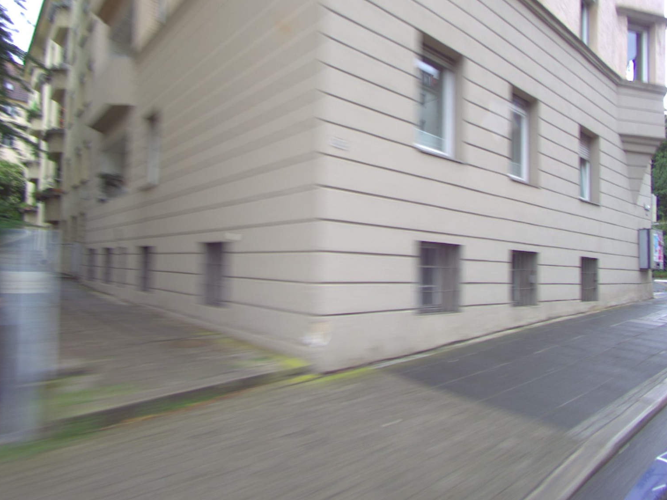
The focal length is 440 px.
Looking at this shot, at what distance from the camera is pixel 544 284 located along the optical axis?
809cm

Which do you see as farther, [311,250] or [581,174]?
[581,174]

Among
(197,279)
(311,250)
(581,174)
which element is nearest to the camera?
(311,250)

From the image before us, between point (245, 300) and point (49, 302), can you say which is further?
point (49, 302)

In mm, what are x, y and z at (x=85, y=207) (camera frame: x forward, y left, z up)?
(13587, 7881, 1292)

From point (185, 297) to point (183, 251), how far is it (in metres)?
0.77

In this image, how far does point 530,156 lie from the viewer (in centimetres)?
826

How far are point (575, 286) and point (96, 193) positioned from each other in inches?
494

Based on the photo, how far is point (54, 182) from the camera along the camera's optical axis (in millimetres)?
23082

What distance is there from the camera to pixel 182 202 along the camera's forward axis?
7.57m

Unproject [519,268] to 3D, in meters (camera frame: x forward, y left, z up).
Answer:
(7.99, -3.34, -0.32)

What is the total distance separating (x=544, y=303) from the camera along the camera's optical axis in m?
8.08

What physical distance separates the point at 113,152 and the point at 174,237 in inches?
260

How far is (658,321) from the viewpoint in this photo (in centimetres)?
810

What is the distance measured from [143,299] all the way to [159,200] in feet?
6.65

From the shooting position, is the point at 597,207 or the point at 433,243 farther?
the point at 597,207

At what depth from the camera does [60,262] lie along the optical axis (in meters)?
20.3

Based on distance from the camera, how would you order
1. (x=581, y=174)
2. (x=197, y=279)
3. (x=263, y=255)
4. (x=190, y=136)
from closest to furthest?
(x=263, y=255) → (x=197, y=279) → (x=190, y=136) → (x=581, y=174)

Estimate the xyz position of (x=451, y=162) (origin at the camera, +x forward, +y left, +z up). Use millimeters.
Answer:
(6237, -1670, 1197)

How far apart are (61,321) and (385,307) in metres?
7.46

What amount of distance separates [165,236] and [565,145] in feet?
26.1

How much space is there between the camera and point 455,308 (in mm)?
6491

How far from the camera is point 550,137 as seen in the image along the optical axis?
8.36 metres
